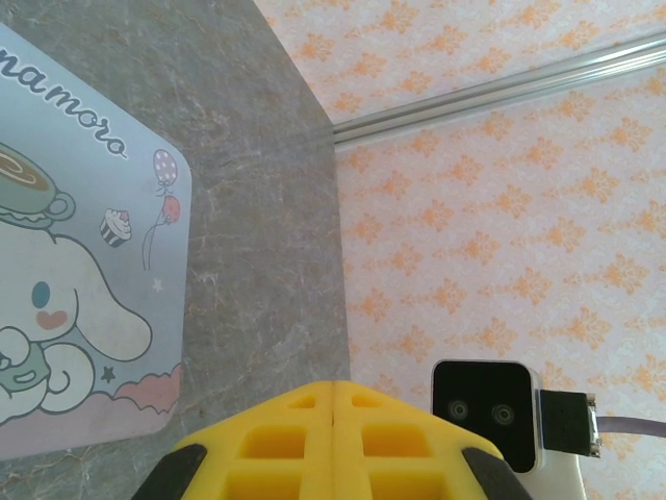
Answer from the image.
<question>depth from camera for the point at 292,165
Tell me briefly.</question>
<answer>Estimated at 54.2cm.</answer>
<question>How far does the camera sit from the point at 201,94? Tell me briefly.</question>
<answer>36.3cm or so.</answer>
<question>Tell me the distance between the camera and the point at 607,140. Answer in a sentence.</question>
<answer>I'd estimate 64.0cm.</answer>
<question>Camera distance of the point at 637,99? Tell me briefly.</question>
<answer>Estimated at 63.9cm.</answer>
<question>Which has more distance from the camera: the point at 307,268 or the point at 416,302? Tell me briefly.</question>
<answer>Probably the point at 416,302.</answer>
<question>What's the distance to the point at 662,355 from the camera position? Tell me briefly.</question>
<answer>About 54.5cm from the camera.</answer>
